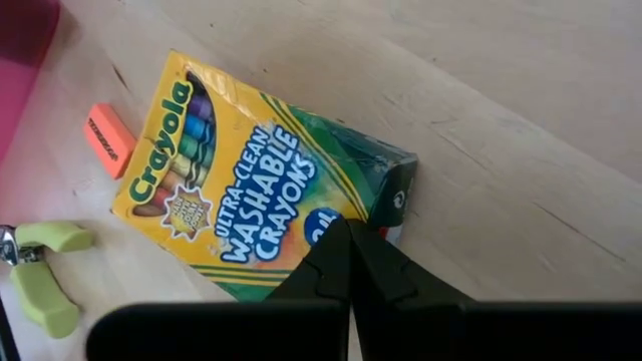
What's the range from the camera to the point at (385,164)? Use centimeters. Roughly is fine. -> The camera is 10 cm from the point at (385,164).
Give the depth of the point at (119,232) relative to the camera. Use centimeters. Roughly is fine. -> Around 18 cm.
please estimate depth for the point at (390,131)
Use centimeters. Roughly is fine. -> Estimated at 11 cm.
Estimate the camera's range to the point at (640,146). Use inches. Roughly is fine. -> The point at (640,146) sits about 3 in away.
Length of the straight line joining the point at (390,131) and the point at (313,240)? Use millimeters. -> Just about 46 mm.
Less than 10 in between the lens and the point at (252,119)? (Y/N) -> Y
